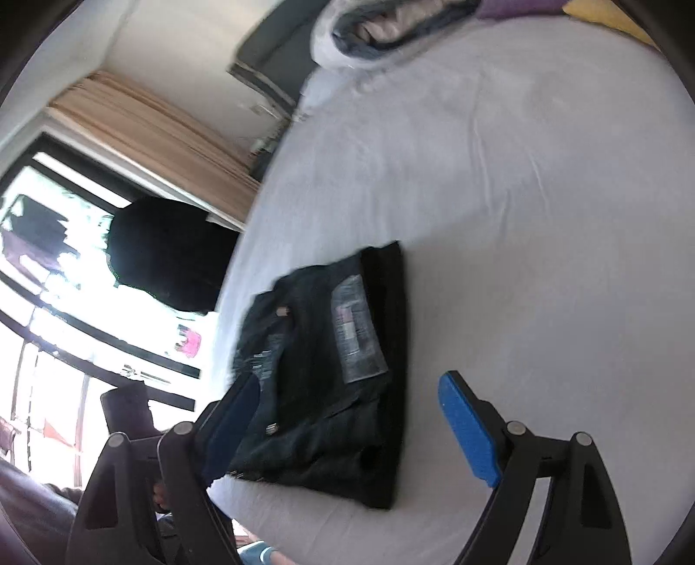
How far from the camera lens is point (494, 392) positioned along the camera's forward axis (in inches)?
5.51

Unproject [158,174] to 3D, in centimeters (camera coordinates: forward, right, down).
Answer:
(116.7, -114.3, -74.4)

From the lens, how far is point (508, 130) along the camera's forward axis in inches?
7.66

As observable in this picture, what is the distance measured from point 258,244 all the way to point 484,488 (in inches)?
24.36

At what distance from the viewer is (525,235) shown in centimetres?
15.8

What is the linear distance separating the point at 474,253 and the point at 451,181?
0.094 m

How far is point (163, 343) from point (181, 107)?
206.5 cm

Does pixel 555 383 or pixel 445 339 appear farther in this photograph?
pixel 445 339

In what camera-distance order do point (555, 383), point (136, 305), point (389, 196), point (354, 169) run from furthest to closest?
1. point (136, 305)
2. point (354, 169)
3. point (389, 196)
4. point (555, 383)

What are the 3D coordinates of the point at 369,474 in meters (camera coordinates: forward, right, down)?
(0.157, 0.014, 0.122)

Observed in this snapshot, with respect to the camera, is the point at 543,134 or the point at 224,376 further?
the point at 224,376

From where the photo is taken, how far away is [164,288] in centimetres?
99.2

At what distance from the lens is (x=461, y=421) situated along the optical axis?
0.279ft

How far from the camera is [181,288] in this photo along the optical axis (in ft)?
3.359

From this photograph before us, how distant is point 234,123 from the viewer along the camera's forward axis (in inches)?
57.31

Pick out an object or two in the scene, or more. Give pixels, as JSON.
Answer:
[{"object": "curtain", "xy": [143, 126]}]

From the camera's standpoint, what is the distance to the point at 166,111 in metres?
1.149

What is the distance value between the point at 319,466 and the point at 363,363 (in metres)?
0.092
